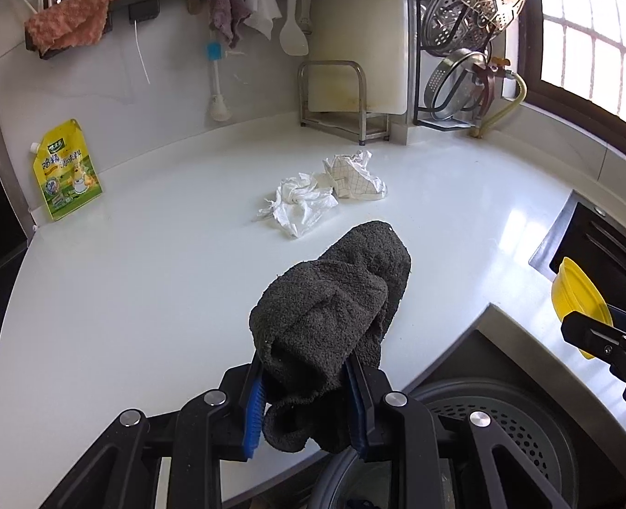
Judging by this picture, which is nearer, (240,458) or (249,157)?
(240,458)

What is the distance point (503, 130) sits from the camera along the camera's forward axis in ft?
1.91

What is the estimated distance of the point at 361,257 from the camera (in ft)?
0.40

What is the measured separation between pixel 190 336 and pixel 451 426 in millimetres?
187

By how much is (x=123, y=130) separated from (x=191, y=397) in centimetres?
53.9

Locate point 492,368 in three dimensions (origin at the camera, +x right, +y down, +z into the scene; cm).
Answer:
(18.9, 11.5, 23.4)

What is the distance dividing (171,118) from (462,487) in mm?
652

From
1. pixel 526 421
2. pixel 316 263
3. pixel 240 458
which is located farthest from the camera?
pixel 526 421

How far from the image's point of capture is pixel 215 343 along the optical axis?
0.623ft

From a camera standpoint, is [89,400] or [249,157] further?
[249,157]

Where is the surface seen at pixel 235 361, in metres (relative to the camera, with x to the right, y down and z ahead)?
(-0.053, 0.073, 0.179)

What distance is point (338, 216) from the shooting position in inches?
12.51

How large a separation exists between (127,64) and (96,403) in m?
0.57

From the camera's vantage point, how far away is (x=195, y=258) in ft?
0.88

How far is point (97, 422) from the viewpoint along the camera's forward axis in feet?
0.43

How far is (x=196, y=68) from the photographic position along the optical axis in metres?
0.46

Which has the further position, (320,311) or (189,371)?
(189,371)

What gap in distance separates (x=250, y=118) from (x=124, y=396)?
1.989 ft

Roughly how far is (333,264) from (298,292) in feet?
0.07

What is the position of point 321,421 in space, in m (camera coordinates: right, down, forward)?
(0.004, 0.064, 0.095)

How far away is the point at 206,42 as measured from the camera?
1.416 ft

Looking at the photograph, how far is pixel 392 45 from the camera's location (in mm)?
376

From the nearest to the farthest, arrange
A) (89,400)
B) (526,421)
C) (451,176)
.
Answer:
(89,400)
(526,421)
(451,176)
